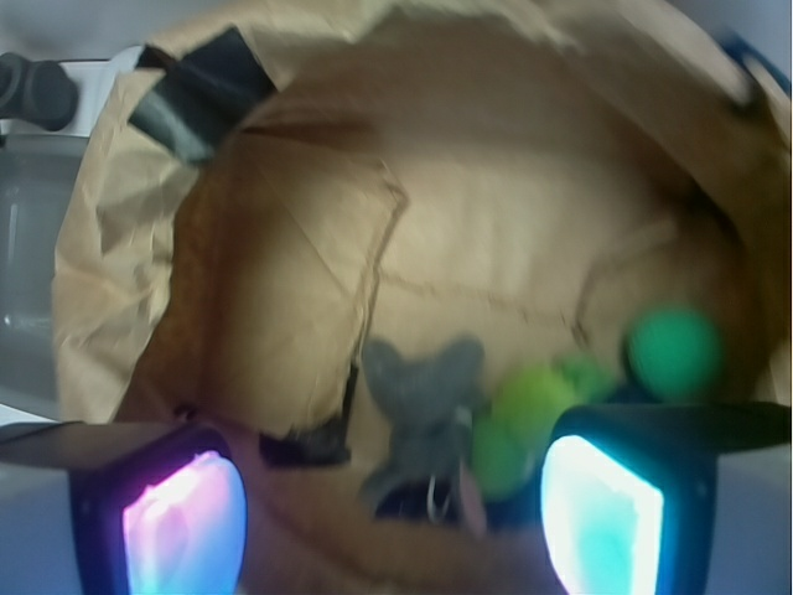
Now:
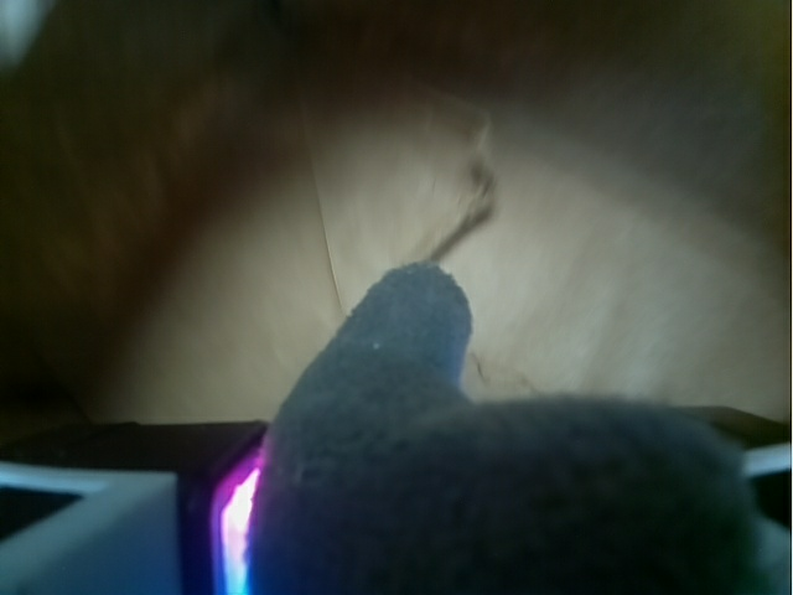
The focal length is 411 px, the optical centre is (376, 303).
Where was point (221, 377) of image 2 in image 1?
[292, 356]
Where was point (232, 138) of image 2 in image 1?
[230, 212]
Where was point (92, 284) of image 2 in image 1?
[186, 337]
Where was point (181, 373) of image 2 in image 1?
[267, 364]
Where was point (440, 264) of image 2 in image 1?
[390, 242]
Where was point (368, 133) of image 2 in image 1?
[315, 179]
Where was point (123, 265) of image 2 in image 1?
[199, 318]
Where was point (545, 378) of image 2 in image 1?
[470, 282]
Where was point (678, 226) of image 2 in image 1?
[514, 167]
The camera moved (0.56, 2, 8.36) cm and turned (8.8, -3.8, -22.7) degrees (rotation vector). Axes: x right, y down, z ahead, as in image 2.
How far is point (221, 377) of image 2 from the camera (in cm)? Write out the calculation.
In image 1: (292, 356)
Lens distortion: small
With the camera's turn undone = (292, 356) rotated by (-8.8, 3.8, 22.7) degrees = (291, 387)
Disparity in x = 291 - 221 = 70 px
Pixels from centre = 291 - 376 = -85 px
Depth = (focal length * move right - pixels from centre * move ahead) / disparity = (411 * 0.56 - (-85) * 8.36) / 70 = (230.16 - (-710.6)) / 70 = 940.76 / 70 = 13.4 cm
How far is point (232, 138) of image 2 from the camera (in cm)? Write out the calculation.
In image 1: (230, 212)
Lens distortion: small
With the camera's turn undone = (230, 212) rotated by (-8.8, 3.8, 22.7) degrees = (295, 235)
Disparity in y = 235 - 138 = 97 px
Pixels from centre = 235 - 303 = -68 px
Depth = (focal length * move down - pixels from centre * move ahead) / disparity = (411 * 2 - (-68) * 8.36) / 97 = (822 - (-568.48)) / 97 = 1390.48 / 97 = 14.3 cm
